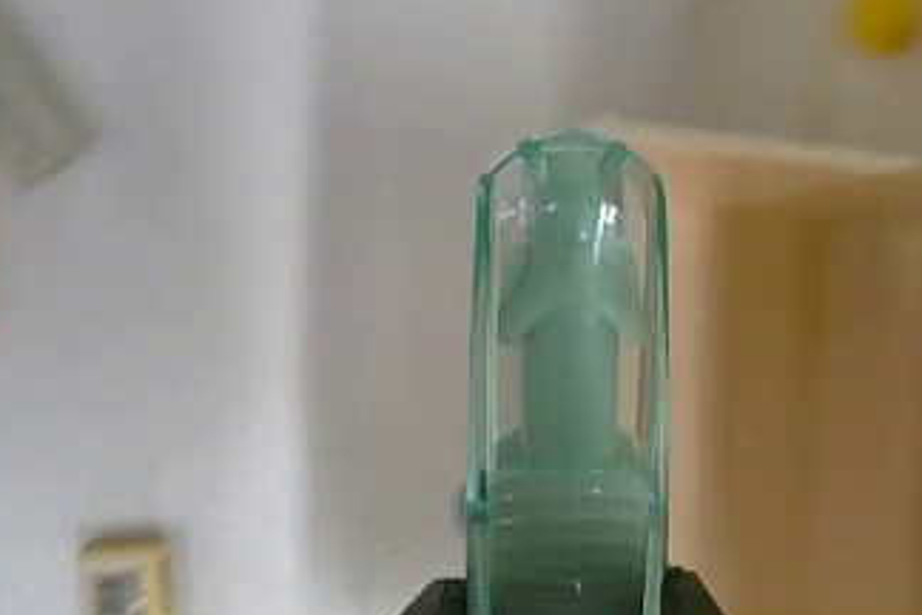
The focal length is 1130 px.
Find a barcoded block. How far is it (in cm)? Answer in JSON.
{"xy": [126, 573], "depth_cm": 30.8}
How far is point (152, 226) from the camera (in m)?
0.312
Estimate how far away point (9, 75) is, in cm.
29.1
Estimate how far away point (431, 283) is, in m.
0.341
